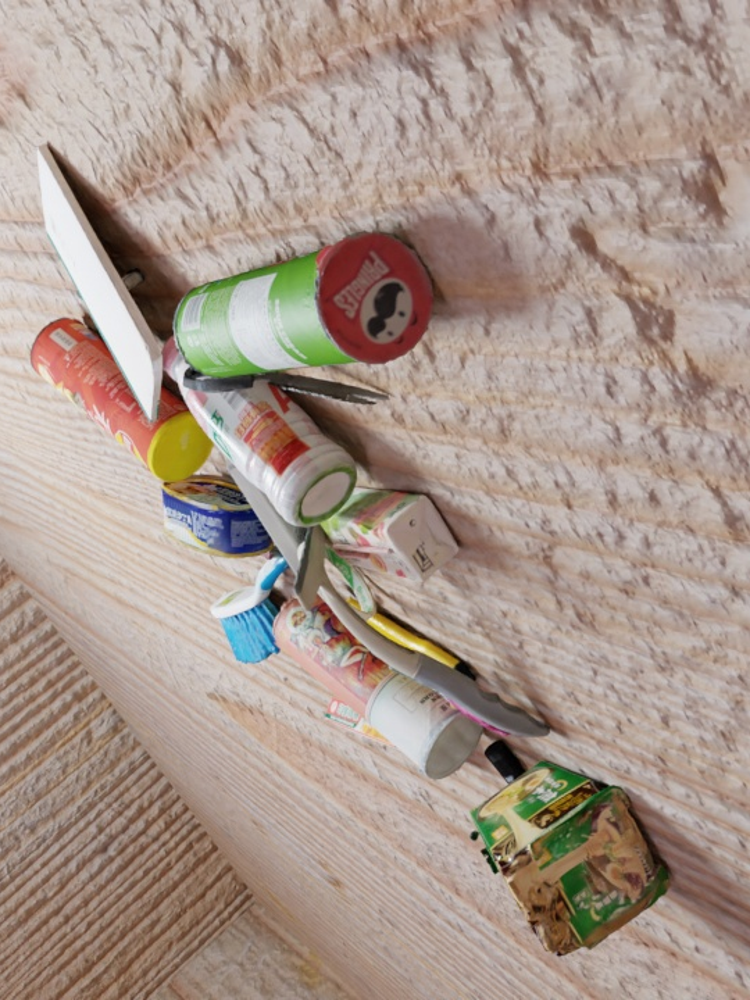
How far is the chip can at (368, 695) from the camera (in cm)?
116.7
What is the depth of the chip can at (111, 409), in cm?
121.7
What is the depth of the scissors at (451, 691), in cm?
103.7
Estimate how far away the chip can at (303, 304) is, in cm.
79.2
